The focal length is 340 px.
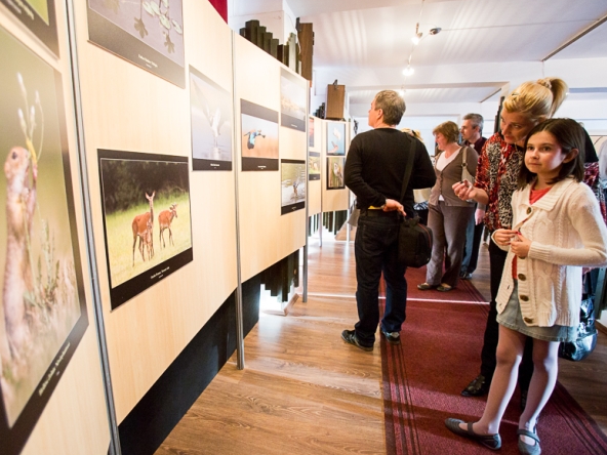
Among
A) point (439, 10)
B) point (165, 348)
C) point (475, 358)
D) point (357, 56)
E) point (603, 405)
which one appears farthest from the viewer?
point (357, 56)

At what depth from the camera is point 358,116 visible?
42.7 feet

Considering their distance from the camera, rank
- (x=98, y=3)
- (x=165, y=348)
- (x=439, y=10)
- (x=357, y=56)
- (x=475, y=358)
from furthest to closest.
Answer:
(x=357, y=56) > (x=439, y=10) > (x=475, y=358) > (x=165, y=348) > (x=98, y=3)

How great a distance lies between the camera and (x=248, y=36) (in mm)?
2490

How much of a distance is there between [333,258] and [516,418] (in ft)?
11.5

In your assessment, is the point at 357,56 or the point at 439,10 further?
the point at 357,56

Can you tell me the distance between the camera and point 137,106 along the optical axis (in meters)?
1.03

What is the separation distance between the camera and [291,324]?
9.82ft

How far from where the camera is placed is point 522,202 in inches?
58.1

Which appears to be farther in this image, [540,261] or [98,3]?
[540,261]

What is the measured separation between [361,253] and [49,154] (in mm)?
2039

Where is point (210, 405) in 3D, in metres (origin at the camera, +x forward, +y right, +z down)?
(1.93, -0.54, 1.02)

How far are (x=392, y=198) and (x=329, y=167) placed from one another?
2643 mm

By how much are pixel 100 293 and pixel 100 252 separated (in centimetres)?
11

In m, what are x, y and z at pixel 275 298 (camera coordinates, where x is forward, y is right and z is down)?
(3.28, -0.28, 0.69)

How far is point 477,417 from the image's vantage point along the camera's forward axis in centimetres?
191

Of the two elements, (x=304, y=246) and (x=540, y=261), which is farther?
(x=304, y=246)

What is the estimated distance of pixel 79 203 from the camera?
0.73m

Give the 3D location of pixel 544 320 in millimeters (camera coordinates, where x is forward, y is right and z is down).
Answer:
(1357, 924, 356)

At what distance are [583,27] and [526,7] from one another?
1327 millimetres

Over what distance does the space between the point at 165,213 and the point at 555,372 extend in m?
1.69

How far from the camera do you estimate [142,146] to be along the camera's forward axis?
1063 millimetres

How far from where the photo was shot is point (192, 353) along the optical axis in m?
1.87
